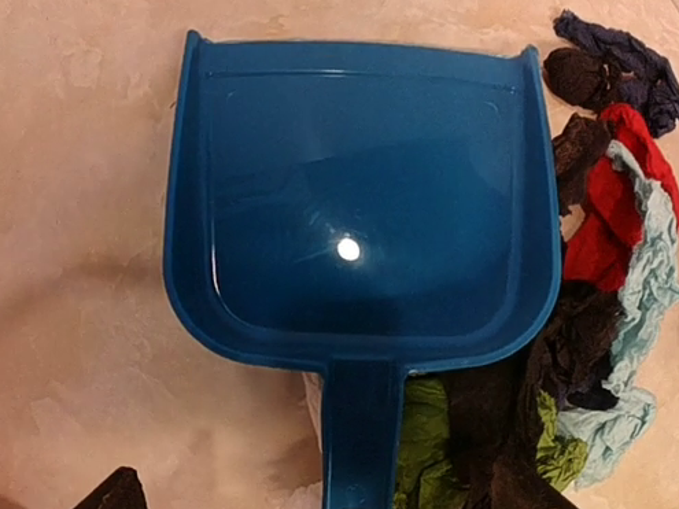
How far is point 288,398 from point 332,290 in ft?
0.130

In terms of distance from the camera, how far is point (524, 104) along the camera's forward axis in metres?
0.158

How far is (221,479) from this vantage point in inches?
5.93

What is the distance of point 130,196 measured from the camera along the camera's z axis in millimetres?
156

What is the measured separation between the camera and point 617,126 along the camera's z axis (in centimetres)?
16.9

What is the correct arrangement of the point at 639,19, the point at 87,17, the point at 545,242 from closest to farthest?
the point at 545,242, the point at 87,17, the point at 639,19

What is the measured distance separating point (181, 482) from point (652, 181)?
18.9 cm

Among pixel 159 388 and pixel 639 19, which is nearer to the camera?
pixel 159 388

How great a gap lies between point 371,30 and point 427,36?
0.88 inches

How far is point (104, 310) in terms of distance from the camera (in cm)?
15.2

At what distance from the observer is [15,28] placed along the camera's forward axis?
0.156m

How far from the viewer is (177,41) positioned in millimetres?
163

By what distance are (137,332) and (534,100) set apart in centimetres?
15.8

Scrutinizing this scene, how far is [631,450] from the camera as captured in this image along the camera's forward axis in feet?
0.553

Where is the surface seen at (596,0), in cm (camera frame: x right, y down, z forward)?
(12.4, -12.0, 18.8)

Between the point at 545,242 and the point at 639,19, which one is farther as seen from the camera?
the point at 639,19

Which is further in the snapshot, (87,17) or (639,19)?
(639,19)

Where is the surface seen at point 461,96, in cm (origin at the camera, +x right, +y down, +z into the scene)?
(4.3, -5.5, 16.0)

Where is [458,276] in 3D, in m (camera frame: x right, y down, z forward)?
(0.038, 0.007, 0.152)

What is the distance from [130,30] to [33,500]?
0.184 m

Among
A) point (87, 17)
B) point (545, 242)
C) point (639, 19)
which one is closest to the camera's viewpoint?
point (545, 242)

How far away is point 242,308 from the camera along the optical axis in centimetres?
15.0

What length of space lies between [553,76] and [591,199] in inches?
2.03
